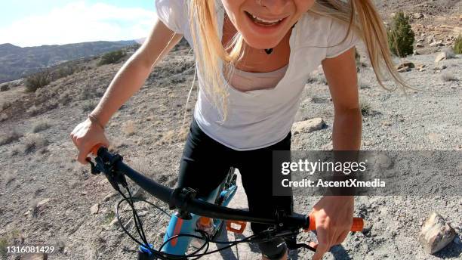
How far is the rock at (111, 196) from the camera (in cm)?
400.0
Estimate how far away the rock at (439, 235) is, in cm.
234.8
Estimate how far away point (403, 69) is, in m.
7.867
